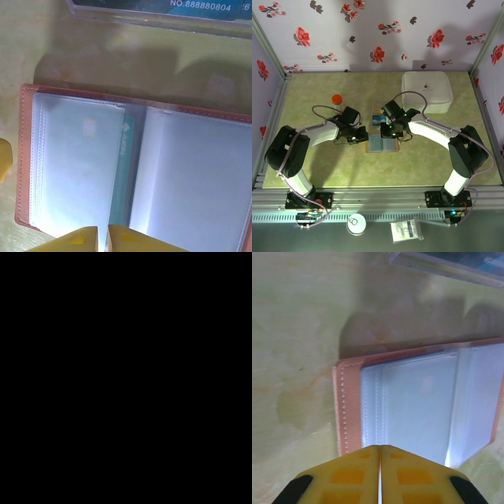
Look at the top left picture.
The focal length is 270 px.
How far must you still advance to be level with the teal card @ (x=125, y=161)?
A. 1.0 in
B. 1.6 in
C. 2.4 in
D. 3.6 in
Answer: C
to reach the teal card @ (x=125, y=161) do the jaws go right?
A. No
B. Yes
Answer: B
